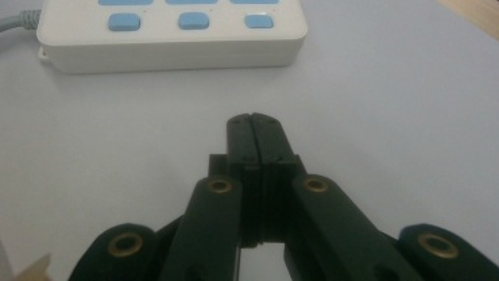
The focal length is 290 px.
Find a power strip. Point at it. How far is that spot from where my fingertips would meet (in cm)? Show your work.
Where the fingertips would meet: at (247, 135), depth ≈ 11.2 cm
Power strip: at (171, 18), depth ≈ 18.5 cm
Forward = object depth - fingertip depth = 18.5 - 11.2 = 7.3 cm
Right of the fingertips ≈ -4.2 cm
Down from the fingertips ≈ -7.0 cm
Distance = √(forward² + right² + down²) = √(7.3² + (-4.2)² + (-7.0)²) = 11.0 cm
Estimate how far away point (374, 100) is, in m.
0.207
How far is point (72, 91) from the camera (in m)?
0.187
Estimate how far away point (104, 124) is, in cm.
17.8
